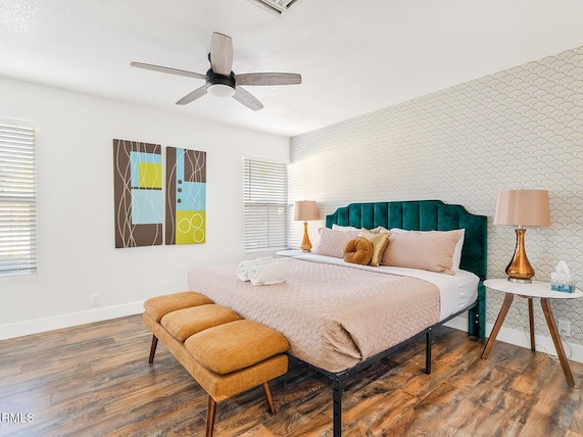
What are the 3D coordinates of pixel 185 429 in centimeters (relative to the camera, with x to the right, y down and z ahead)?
(-61, 121, 169)

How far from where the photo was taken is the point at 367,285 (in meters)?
2.25

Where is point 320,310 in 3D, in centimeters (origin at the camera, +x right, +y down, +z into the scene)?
(16, 53, 169)

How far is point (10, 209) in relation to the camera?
296cm

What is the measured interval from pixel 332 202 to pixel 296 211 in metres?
0.57

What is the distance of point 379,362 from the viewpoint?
2.48 metres

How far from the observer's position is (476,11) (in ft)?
6.68

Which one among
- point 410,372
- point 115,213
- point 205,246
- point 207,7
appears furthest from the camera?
point 205,246

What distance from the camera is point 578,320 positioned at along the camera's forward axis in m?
2.52

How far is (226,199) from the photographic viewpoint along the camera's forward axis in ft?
14.6

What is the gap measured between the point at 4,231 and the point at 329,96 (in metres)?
3.70

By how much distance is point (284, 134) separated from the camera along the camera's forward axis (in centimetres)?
507

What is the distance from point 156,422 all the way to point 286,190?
4.05m

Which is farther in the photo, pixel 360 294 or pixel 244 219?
pixel 244 219

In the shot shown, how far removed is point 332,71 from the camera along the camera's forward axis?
2853 mm

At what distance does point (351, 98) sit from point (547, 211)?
222 cm

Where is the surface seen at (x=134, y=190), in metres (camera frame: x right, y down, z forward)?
(-1.94, -0.35, 3.62)

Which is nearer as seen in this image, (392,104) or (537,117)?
(537,117)

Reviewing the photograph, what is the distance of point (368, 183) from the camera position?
4.08m

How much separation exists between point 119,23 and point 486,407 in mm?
3600

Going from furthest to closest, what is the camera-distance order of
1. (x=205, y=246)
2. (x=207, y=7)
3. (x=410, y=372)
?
(x=205, y=246)
(x=410, y=372)
(x=207, y=7)

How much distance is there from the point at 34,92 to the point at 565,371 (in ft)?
17.5

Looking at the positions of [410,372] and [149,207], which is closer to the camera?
[410,372]
